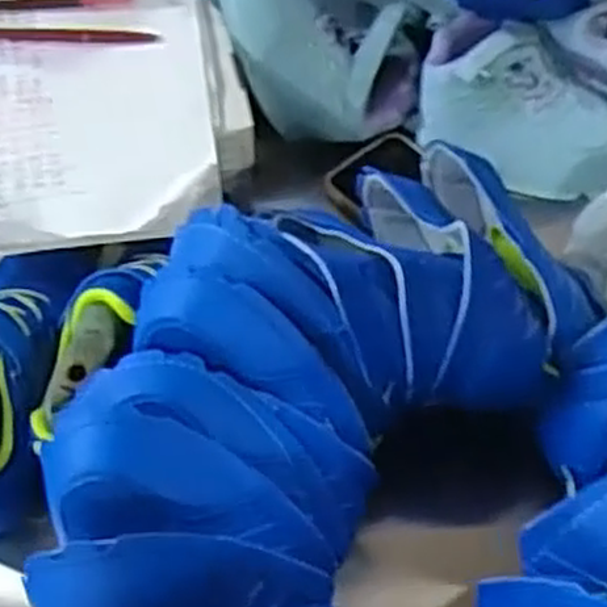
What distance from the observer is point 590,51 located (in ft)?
2.474

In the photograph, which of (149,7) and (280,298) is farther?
(149,7)

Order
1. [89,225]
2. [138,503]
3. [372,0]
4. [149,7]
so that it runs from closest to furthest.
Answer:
[138,503] < [89,225] < [149,7] < [372,0]

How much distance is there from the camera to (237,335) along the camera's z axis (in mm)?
537

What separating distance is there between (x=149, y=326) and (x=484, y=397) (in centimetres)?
20.1

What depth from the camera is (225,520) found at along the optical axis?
1.570 feet

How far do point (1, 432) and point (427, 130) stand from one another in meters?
0.394

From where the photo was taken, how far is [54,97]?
690 mm

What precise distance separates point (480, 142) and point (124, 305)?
317mm

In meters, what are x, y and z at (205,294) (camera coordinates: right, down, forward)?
(-0.054, -0.004, 0.539)

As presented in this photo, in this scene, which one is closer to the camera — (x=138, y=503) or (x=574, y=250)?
(x=138, y=503)

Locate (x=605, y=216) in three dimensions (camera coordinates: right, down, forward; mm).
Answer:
(195, -56, 634)

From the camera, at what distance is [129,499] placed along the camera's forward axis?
1.561 ft

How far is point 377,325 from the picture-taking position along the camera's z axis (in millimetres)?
531

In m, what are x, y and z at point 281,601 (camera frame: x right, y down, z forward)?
(-0.011, 0.148, 0.470)

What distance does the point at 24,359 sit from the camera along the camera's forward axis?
0.597 meters

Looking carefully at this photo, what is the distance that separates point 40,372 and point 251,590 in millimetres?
220

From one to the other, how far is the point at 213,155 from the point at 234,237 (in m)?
0.129

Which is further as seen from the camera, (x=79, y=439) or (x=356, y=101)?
(x=356, y=101)

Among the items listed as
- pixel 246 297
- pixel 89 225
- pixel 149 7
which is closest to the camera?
pixel 246 297

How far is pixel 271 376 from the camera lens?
53.6 cm

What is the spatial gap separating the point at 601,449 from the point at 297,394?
172mm

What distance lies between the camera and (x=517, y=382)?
0.557 m
